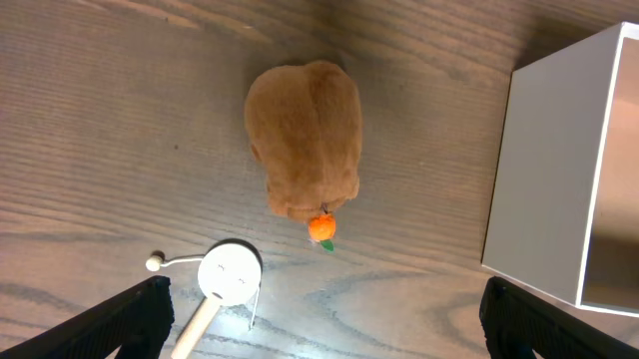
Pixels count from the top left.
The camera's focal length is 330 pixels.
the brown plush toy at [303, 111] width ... 7.4 cm.
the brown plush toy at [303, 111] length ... 12.4 cm.
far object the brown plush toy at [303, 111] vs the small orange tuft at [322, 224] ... The small orange tuft.
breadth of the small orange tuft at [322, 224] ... 2.0 cm.
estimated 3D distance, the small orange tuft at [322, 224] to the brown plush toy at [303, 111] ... 8.4 cm.
